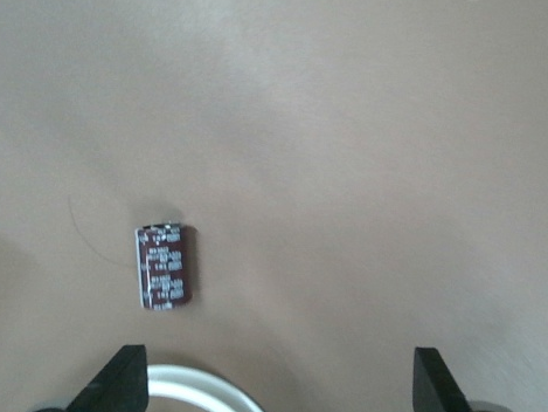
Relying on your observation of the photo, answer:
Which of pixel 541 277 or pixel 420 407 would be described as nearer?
pixel 420 407

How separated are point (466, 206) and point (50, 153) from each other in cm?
25.7

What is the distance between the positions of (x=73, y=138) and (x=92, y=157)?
1.7cm

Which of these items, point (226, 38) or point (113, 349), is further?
point (113, 349)

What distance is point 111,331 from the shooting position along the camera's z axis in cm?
29.8

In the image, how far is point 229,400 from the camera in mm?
278

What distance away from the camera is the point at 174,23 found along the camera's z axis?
0.27 m

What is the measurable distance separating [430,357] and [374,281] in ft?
0.45

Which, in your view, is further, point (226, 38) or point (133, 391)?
point (226, 38)

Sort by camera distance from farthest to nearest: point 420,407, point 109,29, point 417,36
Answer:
point 109,29 > point 417,36 > point 420,407

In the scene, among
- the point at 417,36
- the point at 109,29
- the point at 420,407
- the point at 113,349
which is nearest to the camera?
the point at 420,407

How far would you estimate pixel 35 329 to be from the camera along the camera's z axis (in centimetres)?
30.3

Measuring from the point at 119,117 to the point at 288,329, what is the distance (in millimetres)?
166

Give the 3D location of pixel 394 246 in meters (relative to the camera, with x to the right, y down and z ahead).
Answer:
(0.073, 0.024, 0.271)

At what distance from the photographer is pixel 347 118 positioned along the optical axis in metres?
0.27

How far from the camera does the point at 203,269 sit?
286mm

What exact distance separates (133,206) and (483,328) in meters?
0.23

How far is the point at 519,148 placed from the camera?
257 mm

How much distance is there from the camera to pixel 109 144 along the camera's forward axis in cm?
28.5

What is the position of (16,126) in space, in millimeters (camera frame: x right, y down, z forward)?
(-158, -49, 291)

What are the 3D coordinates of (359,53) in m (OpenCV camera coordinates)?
(0.050, -0.090, 0.262)

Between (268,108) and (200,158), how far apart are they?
51mm

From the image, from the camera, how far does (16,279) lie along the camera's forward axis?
301mm
